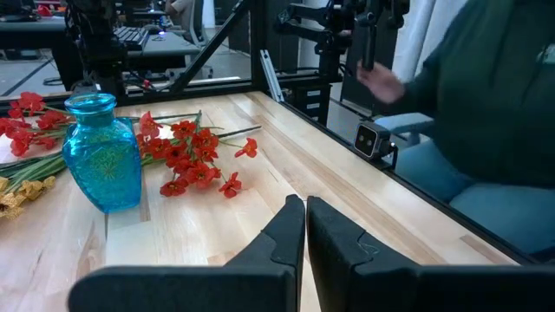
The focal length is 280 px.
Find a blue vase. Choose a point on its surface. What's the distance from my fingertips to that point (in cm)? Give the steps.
Where the fingertips would meet: pixel (306, 207), depth ≈ 11.0 cm
Blue vase: pixel (101, 154), depth ≈ 28.4 cm
Ahead = object depth - fingertip depth = 28.4 - 11.0 = 17.4 cm
Right of the fingertips ≈ -19.3 cm
Down from the fingertips ≈ -2.3 cm
Total distance = sqrt(ahead^2 + right^2 + down^2) = sqrt(17.4^2 + (-19.3)^2 + (-2.3)^2) = 26.1 cm
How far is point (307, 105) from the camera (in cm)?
86.6
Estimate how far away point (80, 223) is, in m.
0.310
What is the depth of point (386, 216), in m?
0.333
